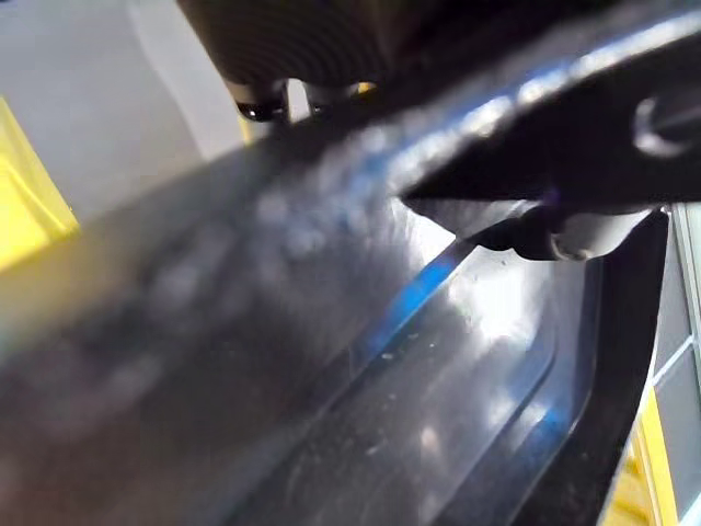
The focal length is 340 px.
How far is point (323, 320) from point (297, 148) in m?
0.047

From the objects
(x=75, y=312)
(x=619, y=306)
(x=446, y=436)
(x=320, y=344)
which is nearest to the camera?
(x=75, y=312)

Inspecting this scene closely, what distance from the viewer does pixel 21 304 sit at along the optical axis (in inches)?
2.75

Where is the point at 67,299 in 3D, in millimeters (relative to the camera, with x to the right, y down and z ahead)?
(-61, 3, 72)

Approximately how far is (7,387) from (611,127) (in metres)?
0.103

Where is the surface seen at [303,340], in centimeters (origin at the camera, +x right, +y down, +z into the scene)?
(-1.5, 1.6, 9.5)

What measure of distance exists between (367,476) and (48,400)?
0.086 metres

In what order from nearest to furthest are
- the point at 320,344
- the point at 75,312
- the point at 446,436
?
1. the point at 75,312
2. the point at 320,344
3. the point at 446,436

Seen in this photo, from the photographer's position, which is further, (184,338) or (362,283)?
(362,283)

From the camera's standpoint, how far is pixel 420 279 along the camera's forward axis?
11.6 centimetres

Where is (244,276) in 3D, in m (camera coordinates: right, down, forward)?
(-0.027, -0.002, 0.082)

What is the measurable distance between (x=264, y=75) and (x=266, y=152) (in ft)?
0.049

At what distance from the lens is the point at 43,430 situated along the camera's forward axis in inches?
2.44

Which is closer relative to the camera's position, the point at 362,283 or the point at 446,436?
the point at 362,283

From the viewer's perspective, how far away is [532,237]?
0.268 feet

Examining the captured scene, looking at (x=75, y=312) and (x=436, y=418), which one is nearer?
(x=75, y=312)

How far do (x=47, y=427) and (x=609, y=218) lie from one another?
0.109 m

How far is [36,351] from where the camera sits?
2.61 inches

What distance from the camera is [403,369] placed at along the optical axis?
0.391ft

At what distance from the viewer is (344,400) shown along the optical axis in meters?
0.111

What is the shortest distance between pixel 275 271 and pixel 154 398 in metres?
0.038

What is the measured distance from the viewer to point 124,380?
7.2cm

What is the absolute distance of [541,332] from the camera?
0.161 meters
